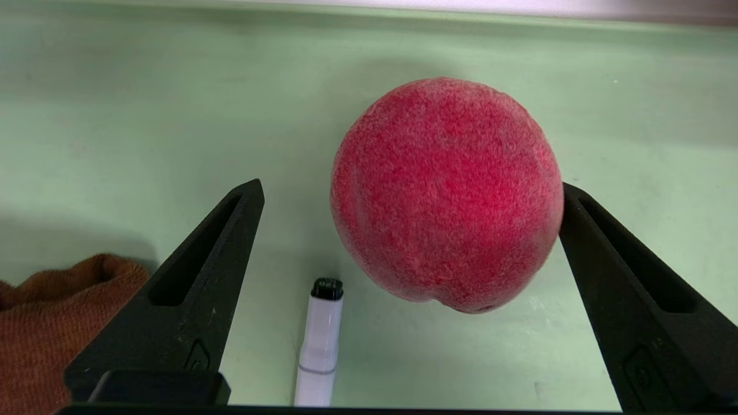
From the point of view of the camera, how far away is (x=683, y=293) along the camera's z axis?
0.07 metres

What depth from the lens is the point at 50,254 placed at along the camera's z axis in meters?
0.17

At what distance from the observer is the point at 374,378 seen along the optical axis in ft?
0.56

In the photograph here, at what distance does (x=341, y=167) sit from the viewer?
102 millimetres

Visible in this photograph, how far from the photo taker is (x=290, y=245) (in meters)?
0.16

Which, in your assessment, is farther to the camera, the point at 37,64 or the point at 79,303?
the point at 37,64

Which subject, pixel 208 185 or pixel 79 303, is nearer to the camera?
pixel 79 303

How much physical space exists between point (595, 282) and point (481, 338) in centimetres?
8.3

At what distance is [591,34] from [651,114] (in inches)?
1.58

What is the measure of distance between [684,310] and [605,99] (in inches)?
4.04

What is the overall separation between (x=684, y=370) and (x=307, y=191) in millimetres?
130

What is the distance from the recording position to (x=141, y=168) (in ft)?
0.53

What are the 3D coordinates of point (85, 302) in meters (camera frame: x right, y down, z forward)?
(-0.104, 0.033, 0.134)

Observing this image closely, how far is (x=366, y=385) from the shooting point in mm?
171

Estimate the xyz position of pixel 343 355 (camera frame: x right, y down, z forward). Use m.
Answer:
(-0.013, 0.066, 0.169)

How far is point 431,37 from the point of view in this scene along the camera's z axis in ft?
0.48

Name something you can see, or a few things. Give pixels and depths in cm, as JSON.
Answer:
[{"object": "peach", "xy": [447, 192], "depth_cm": 8.6}]
